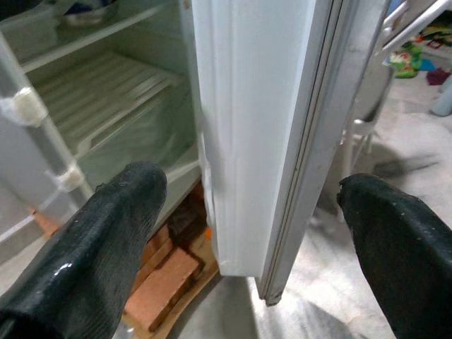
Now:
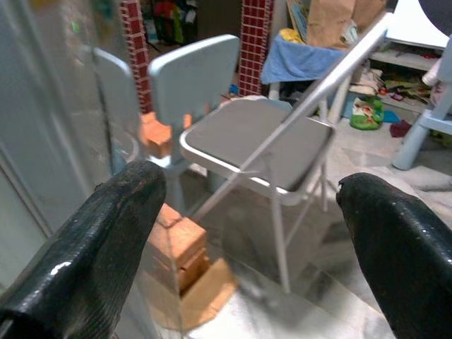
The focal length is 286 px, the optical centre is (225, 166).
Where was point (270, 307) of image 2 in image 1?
[328, 233]
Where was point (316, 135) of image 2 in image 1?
[378, 73]
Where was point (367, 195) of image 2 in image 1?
on the gripper
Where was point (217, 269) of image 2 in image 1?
hidden
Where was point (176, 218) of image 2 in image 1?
hidden
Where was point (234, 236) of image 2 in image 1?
hidden
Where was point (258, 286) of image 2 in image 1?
[315, 216]
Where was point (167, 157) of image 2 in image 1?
hidden
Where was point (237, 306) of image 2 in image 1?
hidden
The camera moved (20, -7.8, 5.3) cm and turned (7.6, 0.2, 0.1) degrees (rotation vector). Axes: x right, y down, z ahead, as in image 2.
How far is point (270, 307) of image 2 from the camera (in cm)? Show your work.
In image 1: (328, 233)
Lens distortion: small
Corrected for the turn = (328, 233) rotated by (-7.6, -0.2, -0.1) degrees = (331, 274)
Disparity in x = 331 - 270 = 61 px
Pixels from centre = 331 - 225 = 106 px
Depth = (focal length · move right - pixels from centre · move ahead) / disparity = (286 · 20 - 106 · 5.3) / 61 = (5720 - 561.8) / 61 = 5158.2 / 61 = 84.6 cm
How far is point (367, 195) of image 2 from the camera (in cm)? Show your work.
In image 1: it moves with the camera, so can't triangulate
Estimated depth ≈ 8.5 cm
